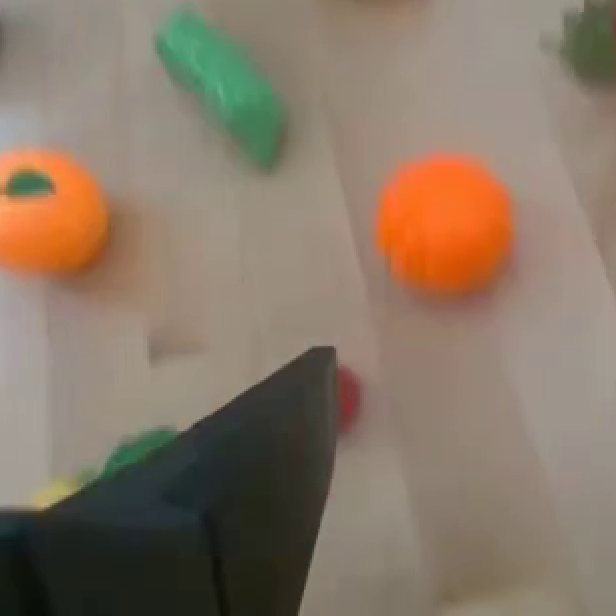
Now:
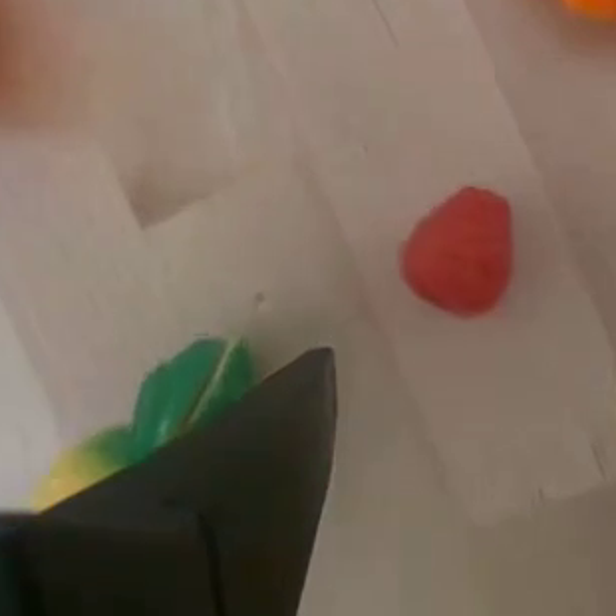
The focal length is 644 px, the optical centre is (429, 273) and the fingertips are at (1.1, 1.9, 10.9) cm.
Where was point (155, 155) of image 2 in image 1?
[172, 324]
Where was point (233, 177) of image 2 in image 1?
[212, 345]
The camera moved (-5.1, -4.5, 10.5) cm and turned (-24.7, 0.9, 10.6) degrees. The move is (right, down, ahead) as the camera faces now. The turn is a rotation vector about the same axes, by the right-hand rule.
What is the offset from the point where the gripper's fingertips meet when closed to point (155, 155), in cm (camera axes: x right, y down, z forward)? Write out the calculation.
In image 1: (172, 324)
Lens distortion: small
Without the rotation = (172, 324) rotated by (24.7, -0.9, -10.6) degrees = (136, 90)
Disparity in y = 90 - 155 = -65 px
Pixels from centre = 90 - 273 = -183 px
Depth = (focal length × move down - pixels from centre × move ahead) / disparity = (644 × (-4.5) - (-183) × 10.5) / (-65) = (-2898 - (-1921.5)) / (-65) = -976.5 / (-65) = 15.0 cm
Right of the camera = (x - centre x) × depth / focal length = (155 - 429) × 15.0 / 644 = -6.4 cm
Down from the camera = (y - centre y) × depth / focal length = (155 - 273) × 15.0 / 644 = -2.7 cm
From the fingertips = (right, down, depth) - fingertips = (-6.4, -2.7, 15.0) - (1.1, 1.9, 10.9) = (-7.5, -4.6, 4.1) cm
Would closing now pinch that exact spot? no
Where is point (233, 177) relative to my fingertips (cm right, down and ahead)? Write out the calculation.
In image 1: (212, 345)
Lens distortion: small
Without the rotation = (212, 345) rotated by (24.7, -0.9, -10.6) degrees = (184, 104)
Disparity in y = 104 - 177 = -73 px
Pixels from centre = 104 - 273 = -169 px
Depth = (focal length × move down - pixels from centre × move ahead) / disparity = (644 × (-4.5) - (-169) × 10.5) / (-73) = (-2898 - (-1774.5)) / (-73) = -1123.5 / (-73) = 15.4 cm
Right of the camera = (x - centre x) × depth / focal length = (233 - 429) × 15.4 / 644 = -4.7 cm
Down from the camera = (y - centre y) × depth / focal length = (177 - 273) × 15.4 / 644 = -2.3 cm
From the fingertips = (right, down, depth) - fingertips = (-4.7, -2.3, 15.4) - (1.1, 1.9, 10.9) = (-5.8, -4.2, 4.5) cm
Would closing now pinch that exact spot? no
